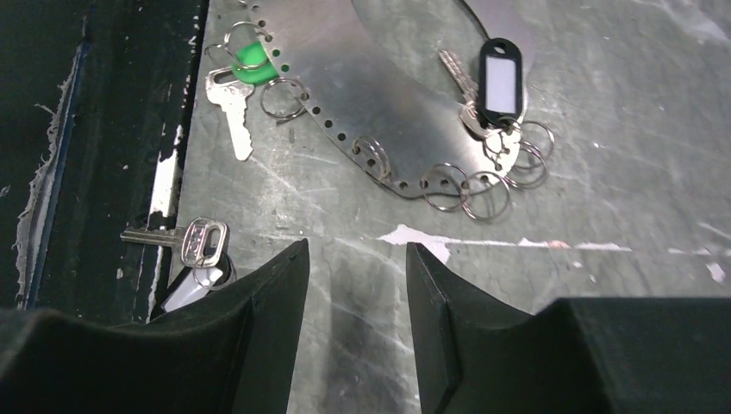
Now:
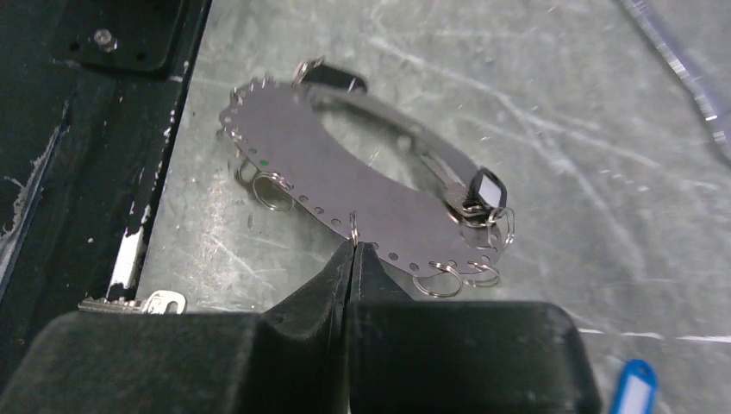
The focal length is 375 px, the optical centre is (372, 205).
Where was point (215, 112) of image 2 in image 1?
[243, 11]
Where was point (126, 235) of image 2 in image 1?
[160, 159]
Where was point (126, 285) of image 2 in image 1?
[165, 214]
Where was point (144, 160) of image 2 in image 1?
[171, 76]
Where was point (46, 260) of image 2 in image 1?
[86, 190]
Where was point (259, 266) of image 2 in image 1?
[306, 185]
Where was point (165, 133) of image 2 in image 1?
[191, 42]
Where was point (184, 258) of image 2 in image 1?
[223, 181]
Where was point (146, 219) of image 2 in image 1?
[179, 140]
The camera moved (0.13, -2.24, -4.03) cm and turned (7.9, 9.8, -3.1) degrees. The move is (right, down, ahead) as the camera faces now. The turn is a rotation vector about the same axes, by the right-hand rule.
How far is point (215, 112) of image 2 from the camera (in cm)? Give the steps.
Same point in image 1: (243, 11)
Lens distortion: small
Without the rotation = (243, 11) rotated by (-7.9, -9.8, 3.1) degrees = (187, 53)
Shift in y = 53 - 112 = -59 px
Pixels from centre = 53 - 205 = -152 px
Depth = (focal length * move down - pixels from centre * move ahead) / shift = (375 * (-2.24) - (-152) * (-4.03)) / (-59) = (-840 - 612.56) / (-59) = -1452.56 / (-59) = 24.6 cm
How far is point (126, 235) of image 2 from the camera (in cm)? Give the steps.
Same point in image 1: (160, 159)
Lens distortion: small
Without the rotation = (160, 159) rotated by (-7.9, -9.8, 3.1) degrees = (70, 194)
Shift in x = 70 - 126 = -56 px
Pixels from centre = 70 - 372 = -302 px
Depth = (focal length * move right - pixels from centre * move ahead) / shift = (375 * 0.13 - (-302) * (-4.03)) / (-56) = (48.75 - 1217.06) / (-56) = -1168.31 / (-56) = 20.9 cm
